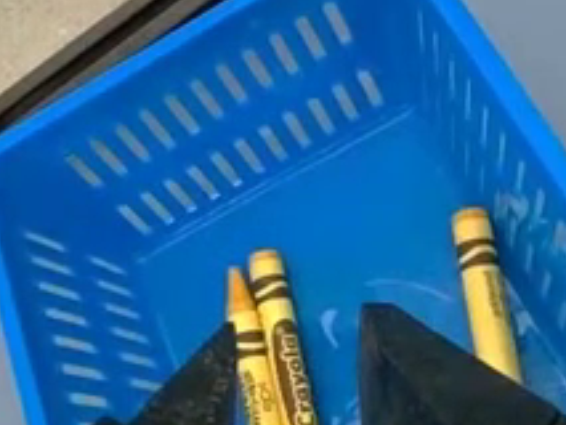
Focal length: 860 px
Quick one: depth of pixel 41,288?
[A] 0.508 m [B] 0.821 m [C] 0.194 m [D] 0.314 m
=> C
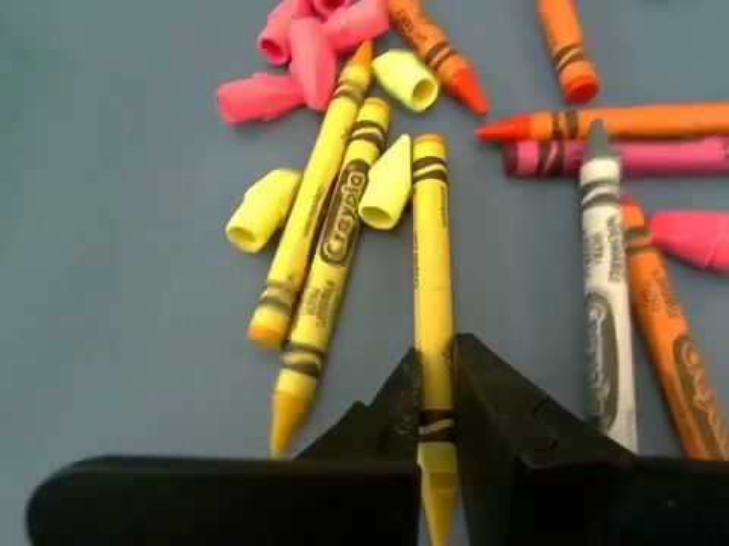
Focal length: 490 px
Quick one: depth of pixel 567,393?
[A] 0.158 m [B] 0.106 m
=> B
